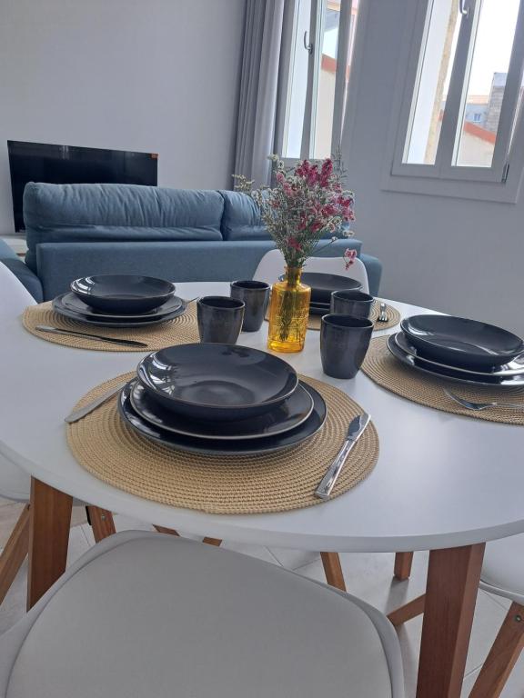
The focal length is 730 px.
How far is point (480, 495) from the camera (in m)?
0.89
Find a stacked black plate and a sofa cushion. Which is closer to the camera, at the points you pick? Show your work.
Stacked black plate: at (220, 400), depth ≈ 99.9 cm
Sofa cushion: at (118, 214), depth ≈ 267.7 cm
Compare the depths: 99.9 < 267.7
Closer: stacked black plate
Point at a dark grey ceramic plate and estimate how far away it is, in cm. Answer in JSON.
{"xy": [225, 446], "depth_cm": 90.0}
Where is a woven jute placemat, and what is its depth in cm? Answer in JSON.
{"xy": [220, 472], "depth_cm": 87.6}
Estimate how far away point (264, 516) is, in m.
0.81
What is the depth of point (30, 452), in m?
0.89
